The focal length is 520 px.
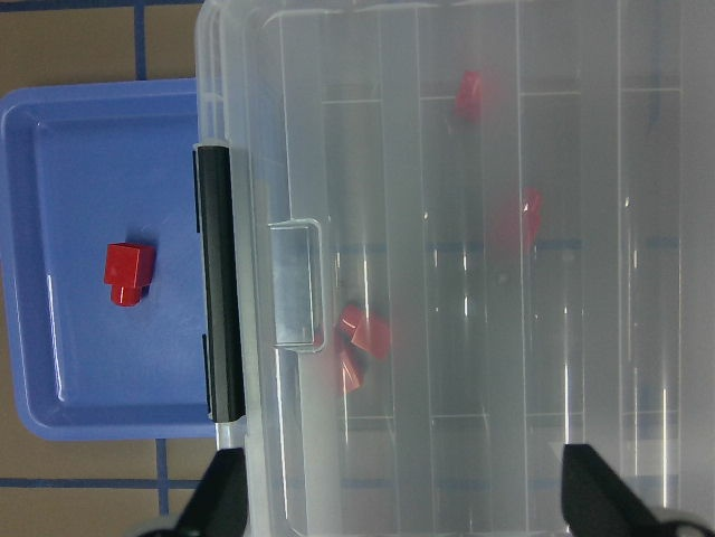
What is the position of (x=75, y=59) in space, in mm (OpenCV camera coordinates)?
(-270, -195, 484)

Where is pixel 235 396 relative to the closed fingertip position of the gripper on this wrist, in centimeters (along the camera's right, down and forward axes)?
(-9.0, 2.1, 15.7)

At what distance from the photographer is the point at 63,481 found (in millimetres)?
527

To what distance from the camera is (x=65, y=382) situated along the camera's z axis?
515 mm

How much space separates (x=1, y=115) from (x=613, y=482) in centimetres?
54.8

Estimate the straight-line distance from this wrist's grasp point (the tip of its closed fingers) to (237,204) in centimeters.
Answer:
19.8

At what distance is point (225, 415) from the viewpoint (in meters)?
0.316

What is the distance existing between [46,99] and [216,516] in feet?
1.570

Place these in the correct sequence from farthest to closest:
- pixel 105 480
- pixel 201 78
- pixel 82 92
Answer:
pixel 105 480
pixel 82 92
pixel 201 78

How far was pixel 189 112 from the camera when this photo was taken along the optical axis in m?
0.478

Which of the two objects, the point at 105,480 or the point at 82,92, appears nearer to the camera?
the point at 82,92

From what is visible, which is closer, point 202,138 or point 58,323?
point 202,138

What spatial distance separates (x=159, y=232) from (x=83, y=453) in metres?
0.241

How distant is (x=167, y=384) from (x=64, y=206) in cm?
19.9

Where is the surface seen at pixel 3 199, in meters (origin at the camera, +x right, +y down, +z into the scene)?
(-0.329, -0.062, 0.472)

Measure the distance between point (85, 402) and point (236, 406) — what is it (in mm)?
284

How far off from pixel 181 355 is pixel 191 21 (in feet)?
1.035

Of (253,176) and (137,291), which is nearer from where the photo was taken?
(253,176)

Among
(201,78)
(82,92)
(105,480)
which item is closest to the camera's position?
(201,78)

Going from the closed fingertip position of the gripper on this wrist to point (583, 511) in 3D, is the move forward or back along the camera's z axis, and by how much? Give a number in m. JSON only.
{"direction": "back", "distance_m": 0.030}

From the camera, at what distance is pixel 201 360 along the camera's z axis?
1.661 feet

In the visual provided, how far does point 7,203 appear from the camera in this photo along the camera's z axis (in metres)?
0.473

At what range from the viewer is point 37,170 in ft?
1.621

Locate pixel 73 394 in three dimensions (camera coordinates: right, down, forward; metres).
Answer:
(-0.289, 0.127, 0.516)

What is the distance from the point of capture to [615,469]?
0.310 meters

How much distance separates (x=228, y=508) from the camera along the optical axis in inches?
5.00

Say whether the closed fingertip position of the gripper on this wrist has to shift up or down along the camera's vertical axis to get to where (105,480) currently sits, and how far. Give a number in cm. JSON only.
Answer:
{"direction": "down", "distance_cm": 15.8}
